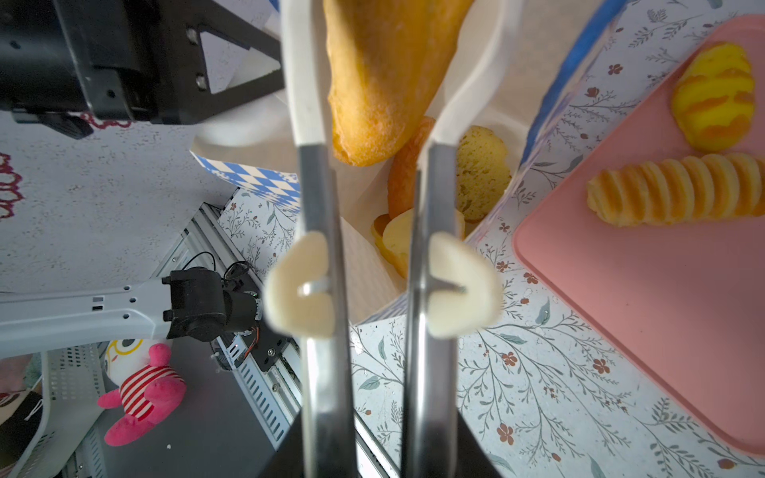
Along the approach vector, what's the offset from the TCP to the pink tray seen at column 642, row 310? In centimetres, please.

Around 15 centimetres.

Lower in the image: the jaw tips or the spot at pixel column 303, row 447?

The spot at pixel column 303, row 447.

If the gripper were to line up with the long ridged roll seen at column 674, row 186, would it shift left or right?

Right.

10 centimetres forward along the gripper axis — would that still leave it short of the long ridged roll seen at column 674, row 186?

Yes.

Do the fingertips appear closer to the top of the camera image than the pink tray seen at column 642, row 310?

No.

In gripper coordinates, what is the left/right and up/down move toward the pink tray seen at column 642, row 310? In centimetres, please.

Right by 28 centimetres / down by 11 centimetres.

